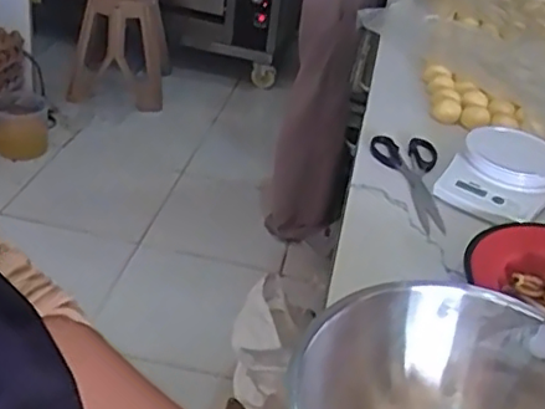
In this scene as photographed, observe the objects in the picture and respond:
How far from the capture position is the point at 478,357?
55.1 centimetres

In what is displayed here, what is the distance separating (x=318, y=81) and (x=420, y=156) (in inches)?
39.73

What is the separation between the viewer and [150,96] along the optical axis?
275.0 centimetres

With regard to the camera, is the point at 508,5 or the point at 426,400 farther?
the point at 508,5

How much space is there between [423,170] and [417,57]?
34.6 cm

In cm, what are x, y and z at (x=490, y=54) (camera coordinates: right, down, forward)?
(36.9, -25.4, 115.6)

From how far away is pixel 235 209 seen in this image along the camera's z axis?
2369 mm

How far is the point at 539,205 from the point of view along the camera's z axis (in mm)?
841

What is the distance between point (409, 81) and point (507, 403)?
72.7 centimetres

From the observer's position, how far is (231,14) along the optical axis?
110.44 inches

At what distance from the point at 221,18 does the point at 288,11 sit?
27.0 centimetres

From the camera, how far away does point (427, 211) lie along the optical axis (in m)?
0.813

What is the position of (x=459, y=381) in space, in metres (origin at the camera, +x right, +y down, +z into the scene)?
(0.150, 0.141, 0.558)

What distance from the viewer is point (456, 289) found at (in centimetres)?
54.8

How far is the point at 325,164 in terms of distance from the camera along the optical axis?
83.51 inches

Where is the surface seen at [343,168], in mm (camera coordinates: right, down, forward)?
(204, -103, 2016)

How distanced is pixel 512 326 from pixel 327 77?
1.375 m

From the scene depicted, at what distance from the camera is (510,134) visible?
36.41 inches

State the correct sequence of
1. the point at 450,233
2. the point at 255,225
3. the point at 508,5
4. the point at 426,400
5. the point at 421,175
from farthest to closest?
the point at 255,225, the point at 508,5, the point at 421,175, the point at 450,233, the point at 426,400

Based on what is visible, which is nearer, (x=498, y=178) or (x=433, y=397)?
(x=433, y=397)

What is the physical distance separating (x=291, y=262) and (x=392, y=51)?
3.017 feet

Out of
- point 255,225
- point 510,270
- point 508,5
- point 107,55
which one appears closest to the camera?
point 510,270

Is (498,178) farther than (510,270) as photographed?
Yes
